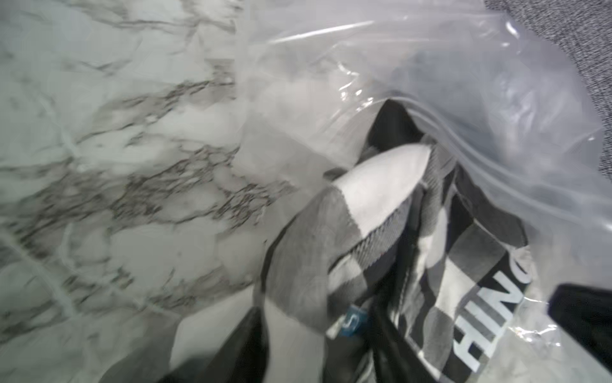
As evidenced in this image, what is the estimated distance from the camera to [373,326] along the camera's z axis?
81mm

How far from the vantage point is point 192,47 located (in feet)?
0.546

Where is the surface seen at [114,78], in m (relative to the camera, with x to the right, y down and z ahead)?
(-0.130, -0.071, 0.140)

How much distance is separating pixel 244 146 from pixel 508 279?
0.712 ft

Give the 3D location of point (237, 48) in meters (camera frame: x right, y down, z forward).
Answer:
(-0.065, -0.118, 0.183)

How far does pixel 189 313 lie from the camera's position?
0.431ft

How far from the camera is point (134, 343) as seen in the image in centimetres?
11.8

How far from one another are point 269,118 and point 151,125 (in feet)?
0.273

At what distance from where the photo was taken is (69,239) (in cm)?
11.6

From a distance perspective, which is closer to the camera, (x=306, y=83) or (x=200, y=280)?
(x=200, y=280)

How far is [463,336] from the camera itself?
0.138 metres

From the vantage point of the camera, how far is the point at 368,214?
0.264ft

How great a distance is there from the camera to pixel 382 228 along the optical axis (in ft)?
0.272

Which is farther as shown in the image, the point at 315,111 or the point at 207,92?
the point at 315,111

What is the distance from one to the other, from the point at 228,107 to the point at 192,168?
5.4 cm

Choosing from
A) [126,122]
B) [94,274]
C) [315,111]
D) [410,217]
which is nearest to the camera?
[410,217]

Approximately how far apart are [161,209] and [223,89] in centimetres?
9.7

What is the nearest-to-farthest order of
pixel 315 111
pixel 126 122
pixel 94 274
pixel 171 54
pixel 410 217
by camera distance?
pixel 410 217 → pixel 94 274 → pixel 126 122 → pixel 171 54 → pixel 315 111

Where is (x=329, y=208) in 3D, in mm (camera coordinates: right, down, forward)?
(6, 5, 78)

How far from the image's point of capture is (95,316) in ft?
0.375

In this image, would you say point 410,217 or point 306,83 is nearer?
point 410,217
